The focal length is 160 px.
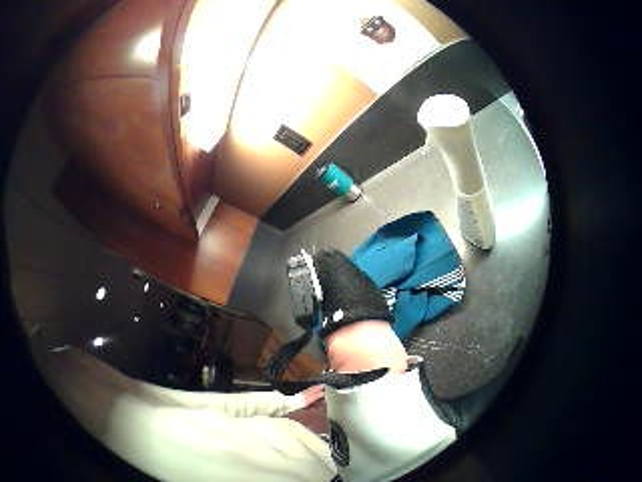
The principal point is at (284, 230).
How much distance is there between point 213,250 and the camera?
90.1 centimetres

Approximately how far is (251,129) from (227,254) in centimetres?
71.5

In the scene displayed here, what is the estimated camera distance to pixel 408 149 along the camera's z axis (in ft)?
1.208

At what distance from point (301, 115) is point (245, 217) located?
750mm

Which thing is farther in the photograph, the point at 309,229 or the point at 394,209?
the point at 309,229

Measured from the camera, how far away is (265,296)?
0.880m

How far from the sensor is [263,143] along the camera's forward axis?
1.793ft

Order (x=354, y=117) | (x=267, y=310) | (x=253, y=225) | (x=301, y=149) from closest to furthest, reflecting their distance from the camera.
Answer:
(x=354, y=117) → (x=301, y=149) → (x=267, y=310) → (x=253, y=225)

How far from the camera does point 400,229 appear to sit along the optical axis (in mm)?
319

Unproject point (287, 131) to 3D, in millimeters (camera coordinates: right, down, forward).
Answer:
(10, -335, 470)

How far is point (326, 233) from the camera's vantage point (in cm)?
63.5

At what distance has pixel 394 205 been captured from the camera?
0.385 m

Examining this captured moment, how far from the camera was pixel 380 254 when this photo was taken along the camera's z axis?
1.086ft

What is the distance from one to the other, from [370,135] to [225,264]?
0.957m

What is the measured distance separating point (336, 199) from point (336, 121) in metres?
0.348

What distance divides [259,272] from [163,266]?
602mm

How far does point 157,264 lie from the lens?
73.7 cm

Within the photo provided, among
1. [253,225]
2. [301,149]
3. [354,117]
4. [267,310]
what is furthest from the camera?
[253,225]

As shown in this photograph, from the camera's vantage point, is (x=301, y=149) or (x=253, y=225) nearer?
(x=301, y=149)

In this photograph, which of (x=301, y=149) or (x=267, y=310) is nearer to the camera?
(x=301, y=149)

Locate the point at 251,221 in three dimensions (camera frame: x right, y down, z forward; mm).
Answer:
(-225, -59, 1049)

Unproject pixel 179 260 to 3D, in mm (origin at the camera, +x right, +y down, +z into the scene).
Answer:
(-623, 176, 802)

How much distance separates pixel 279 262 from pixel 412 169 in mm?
790
